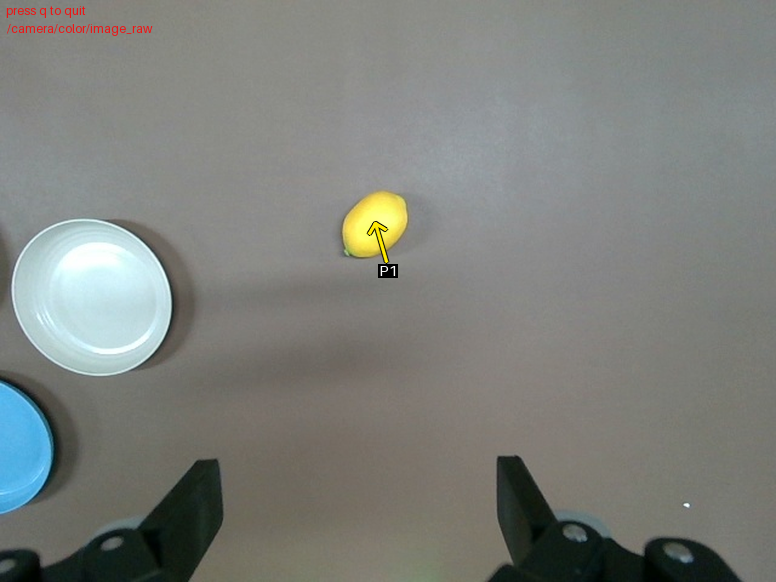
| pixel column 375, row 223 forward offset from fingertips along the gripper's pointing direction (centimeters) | 37.0 |
